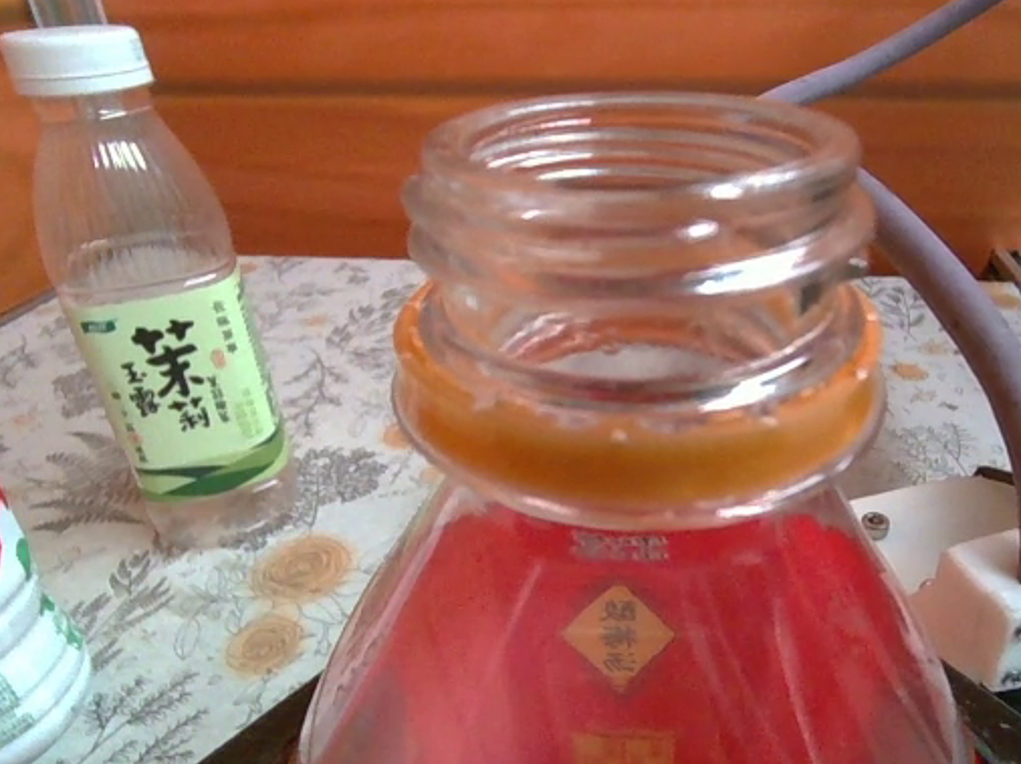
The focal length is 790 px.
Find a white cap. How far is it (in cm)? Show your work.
Position in the image: (75, 59)
Endpoints: (74, 27), (78, 96)
Span in pixels = sqrt((78 - 74)^2 + (96 - 27)^2) = 69 px
Real span: about 2.1 cm
Depth = focal length * real span / span in pixels = 790 * 2.1 / 69 = 24.0 cm
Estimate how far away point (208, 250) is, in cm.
28.7
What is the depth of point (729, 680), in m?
0.07
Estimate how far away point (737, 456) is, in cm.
8.2
